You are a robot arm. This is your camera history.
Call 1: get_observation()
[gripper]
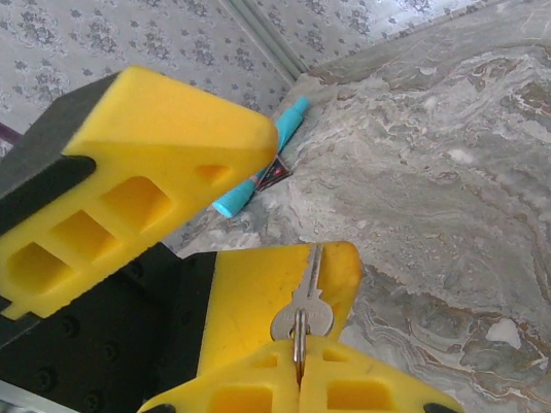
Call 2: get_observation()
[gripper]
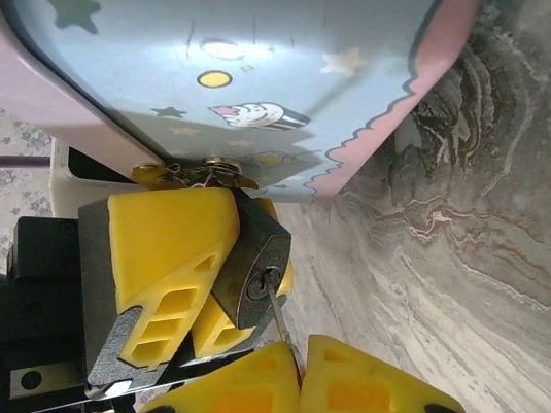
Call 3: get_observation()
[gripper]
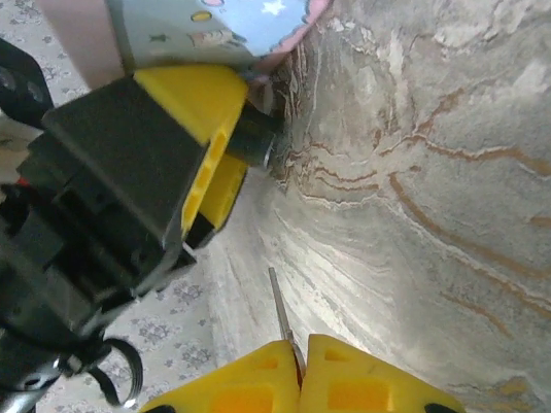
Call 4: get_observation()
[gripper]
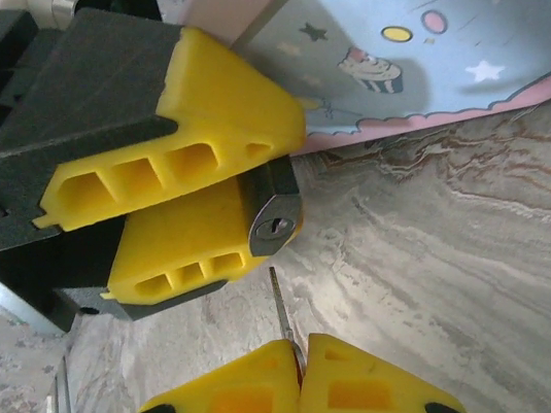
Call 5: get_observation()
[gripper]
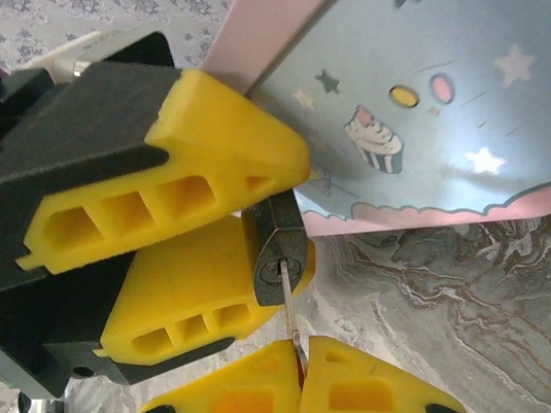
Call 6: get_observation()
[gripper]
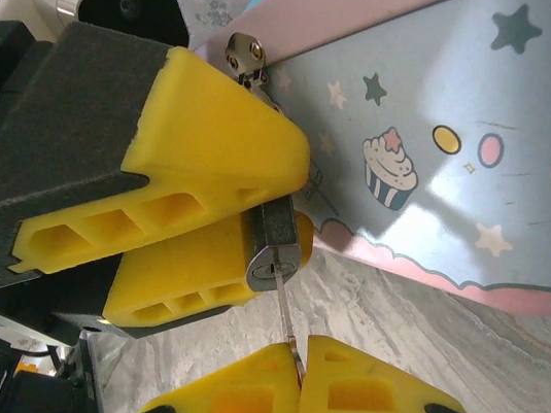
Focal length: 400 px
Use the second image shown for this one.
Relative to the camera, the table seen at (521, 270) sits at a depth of 10 centimetres.
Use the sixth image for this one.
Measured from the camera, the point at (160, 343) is 35 centimetres away.
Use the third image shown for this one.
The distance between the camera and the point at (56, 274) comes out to 12 centimetres.
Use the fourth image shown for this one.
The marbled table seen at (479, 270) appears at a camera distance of 10 centimetres.
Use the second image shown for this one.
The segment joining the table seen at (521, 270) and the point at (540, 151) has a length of 3 centimetres.
